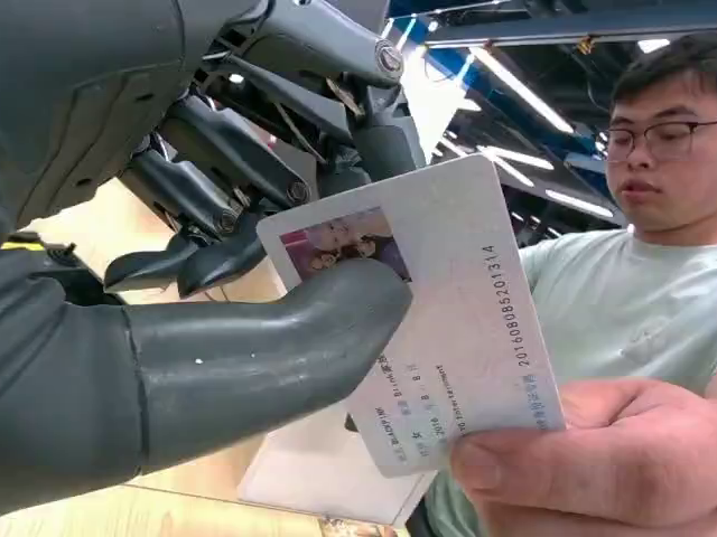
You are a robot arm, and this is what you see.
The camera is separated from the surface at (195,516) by 16.0 inches.
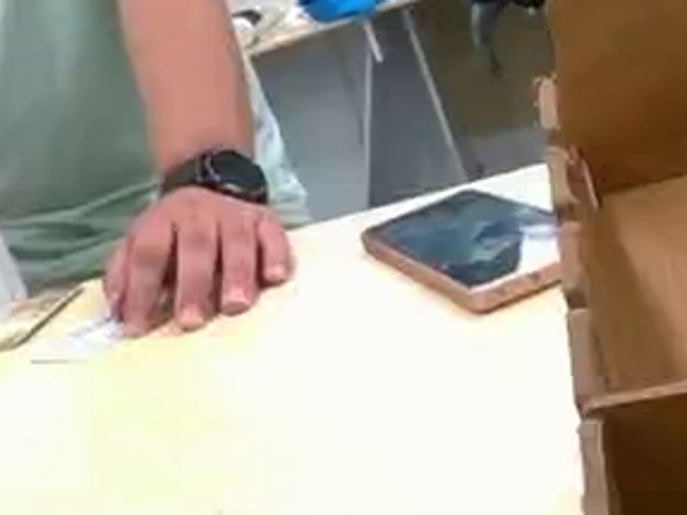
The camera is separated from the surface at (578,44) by 10.3 inches.
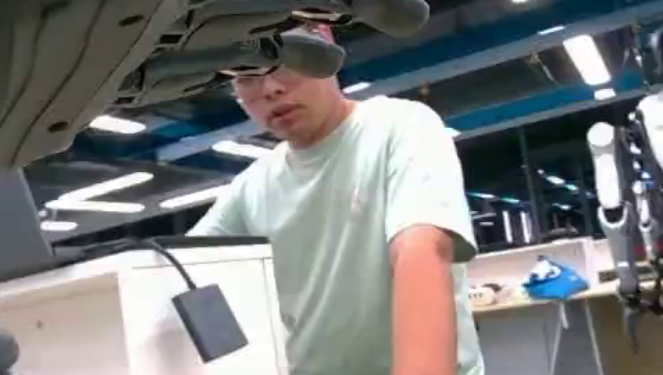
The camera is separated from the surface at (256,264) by 27.3 inches.
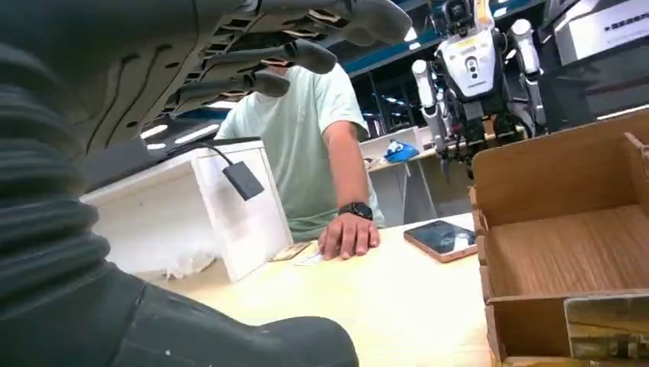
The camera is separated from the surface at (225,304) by 18.9 inches.
